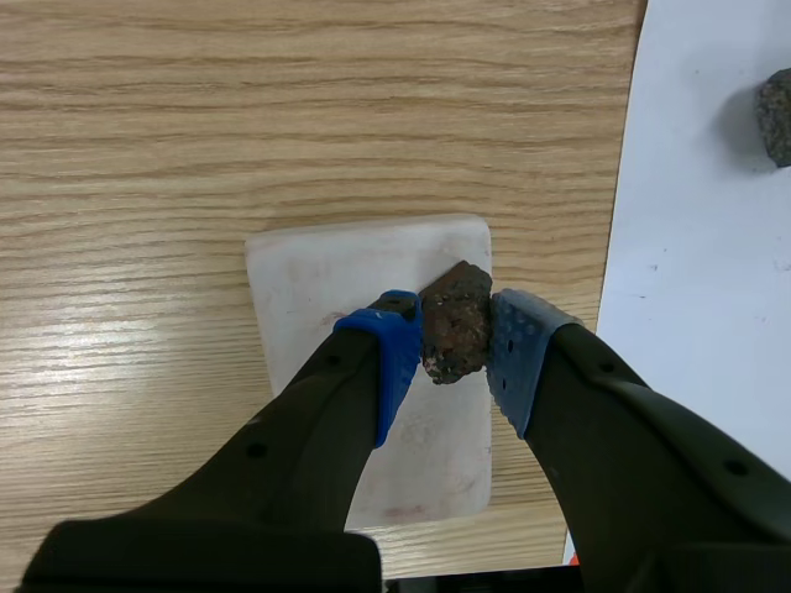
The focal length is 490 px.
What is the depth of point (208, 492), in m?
0.069
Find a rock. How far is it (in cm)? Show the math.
Location: (457, 315)
Opposite edges: (424, 323), (490, 323)
Size in pixels = 490 − 424 = 66 px
Physical size ≈ 1.9 cm
Distance from the camera = focal length × physical size / size in pixels = 490 × 1.9 / 66 = 14.1 cm
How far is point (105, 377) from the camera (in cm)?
14.8
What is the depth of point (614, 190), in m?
0.130
